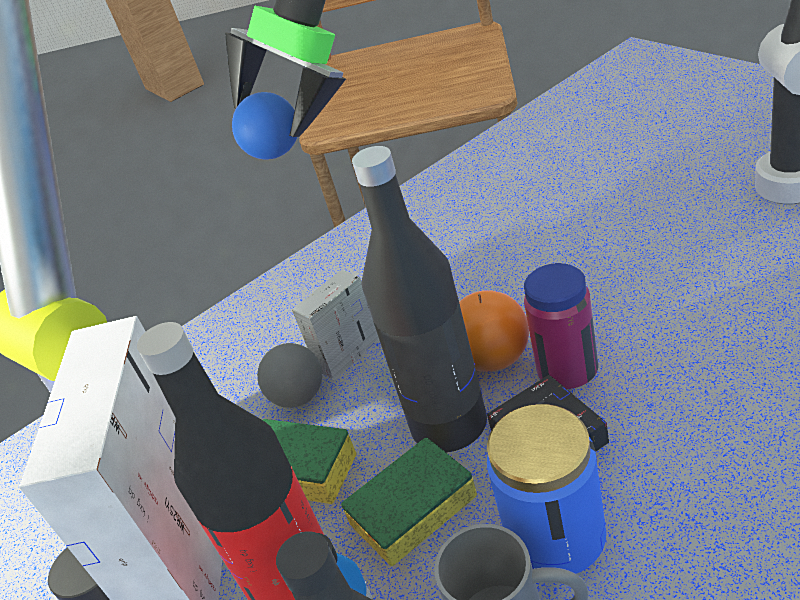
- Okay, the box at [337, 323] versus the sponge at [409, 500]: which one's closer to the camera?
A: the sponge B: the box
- A
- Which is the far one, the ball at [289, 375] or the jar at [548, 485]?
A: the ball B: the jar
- A
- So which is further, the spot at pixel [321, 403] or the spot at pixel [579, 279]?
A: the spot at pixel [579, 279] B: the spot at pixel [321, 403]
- B
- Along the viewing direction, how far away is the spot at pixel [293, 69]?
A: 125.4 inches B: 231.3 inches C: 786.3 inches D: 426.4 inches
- A
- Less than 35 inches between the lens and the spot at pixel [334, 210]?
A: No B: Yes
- A
